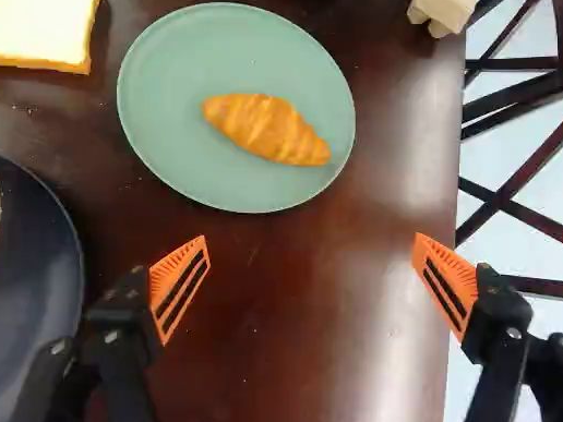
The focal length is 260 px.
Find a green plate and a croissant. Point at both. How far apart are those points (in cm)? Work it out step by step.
Green plate: pixel (169, 144), depth ~ 25.8 cm
Croissant: pixel (267, 128), depth ~ 26.3 cm
Offset across the image ~ 9.8 cm
Depth offset = 26.3 - 25.8 = 0.5 cm
Straight-line distance = sqrt(offset across the image**2 + depth offset**2) = sqrt(9.8**2 + 0.5**2) = 9.8 cm
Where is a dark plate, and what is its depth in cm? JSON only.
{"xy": [32, 279], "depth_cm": 20.3}
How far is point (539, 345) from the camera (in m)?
0.102
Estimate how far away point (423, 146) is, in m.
0.381
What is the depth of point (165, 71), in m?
0.277
